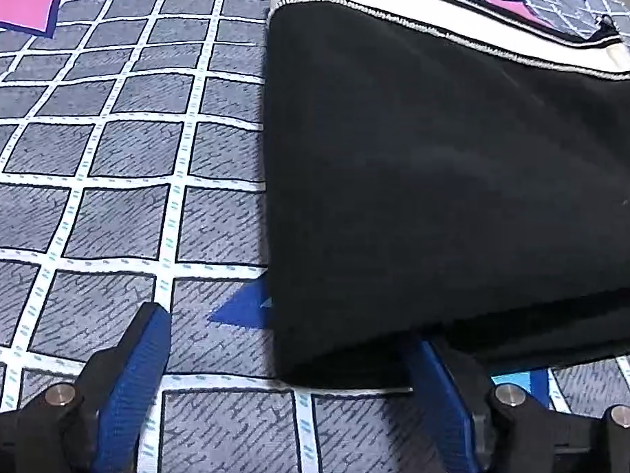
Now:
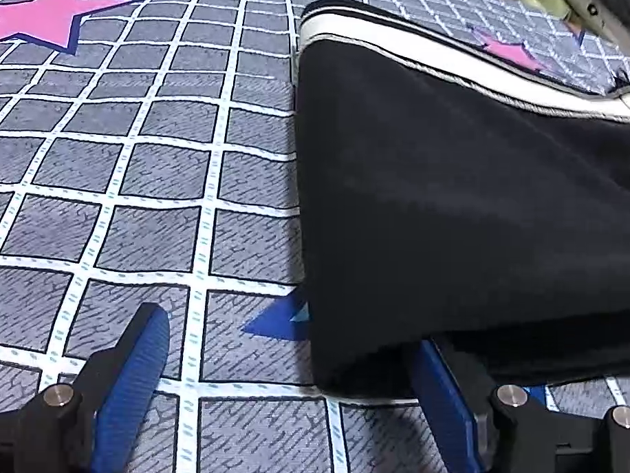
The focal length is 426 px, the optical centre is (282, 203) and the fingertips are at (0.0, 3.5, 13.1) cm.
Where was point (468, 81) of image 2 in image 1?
[442, 30]
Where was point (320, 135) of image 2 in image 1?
[292, 101]
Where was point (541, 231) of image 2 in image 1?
[524, 198]
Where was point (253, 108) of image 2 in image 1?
[231, 76]
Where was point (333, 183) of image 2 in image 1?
[306, 151]
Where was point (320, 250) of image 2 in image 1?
[288, 231]
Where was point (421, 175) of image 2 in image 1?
[395, 137]
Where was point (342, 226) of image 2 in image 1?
[313, 200]
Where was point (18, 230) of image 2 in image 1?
out of view
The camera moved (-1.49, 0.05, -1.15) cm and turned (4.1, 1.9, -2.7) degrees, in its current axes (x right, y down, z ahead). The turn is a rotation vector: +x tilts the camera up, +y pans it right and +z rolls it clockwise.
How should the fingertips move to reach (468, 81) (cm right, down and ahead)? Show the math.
Match in image 1: (442, 30)
Lens distortion: too large to triangulate
Estimated depth: about 23.1 cm
Right of the camera: about 11.2 cm
Down from the camera: about -7.3 cm
From the fingertips = (right, down, depth) - fingertips = (11.2, -7.3, 23.1) - (0.0, 3.5, 13.1) = (11.2, -10.8, 10.0) cm
Between the fingers? no
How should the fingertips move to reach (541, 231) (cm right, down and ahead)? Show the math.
Match in image 1: (524, 198)
Lens distortion: too large to triangulate
Estimated depth: about 13.6 cm
Right of the camera: about 9.6 cm
Down from the camera: about 1.1 cm
From the fingertips = (right, down, depth) - fingertips = (9.6, 1.1, 13.6) - (0.0, 3.5, 13.1) = (9.6, -2.4, 0.5) cm
Between the fingers? no
